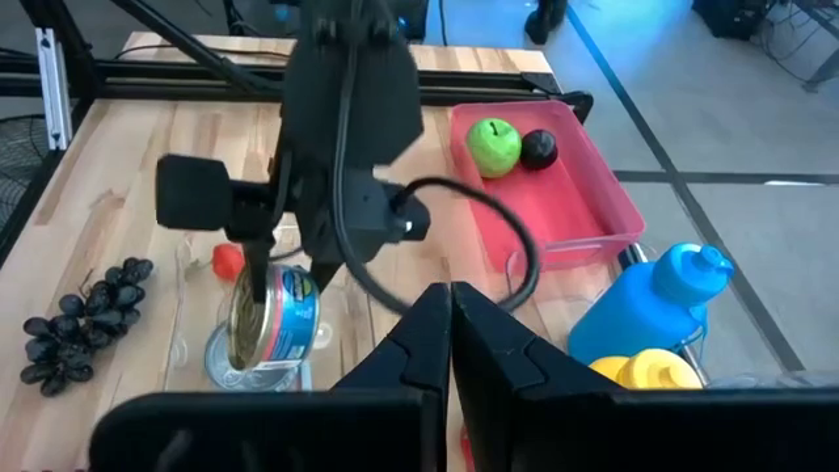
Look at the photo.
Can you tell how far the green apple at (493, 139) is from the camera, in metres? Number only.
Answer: 0.572
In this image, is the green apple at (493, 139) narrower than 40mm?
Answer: no
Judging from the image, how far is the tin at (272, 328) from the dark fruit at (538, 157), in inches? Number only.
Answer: 17.8
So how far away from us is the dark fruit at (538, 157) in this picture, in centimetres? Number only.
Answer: 61.3
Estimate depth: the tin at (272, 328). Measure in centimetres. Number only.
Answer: 29.9
